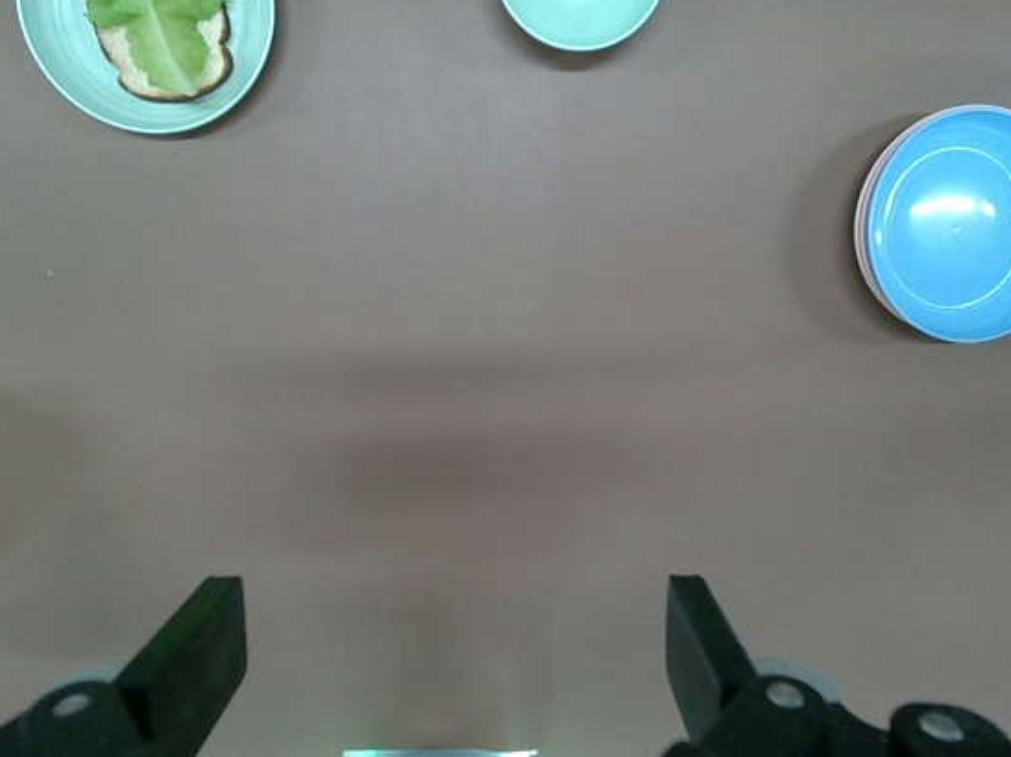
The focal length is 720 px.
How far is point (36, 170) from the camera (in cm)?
59.9
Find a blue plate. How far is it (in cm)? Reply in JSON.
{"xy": [974, 198], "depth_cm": 61.3}
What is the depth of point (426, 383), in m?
0.641
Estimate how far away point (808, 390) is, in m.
0.656
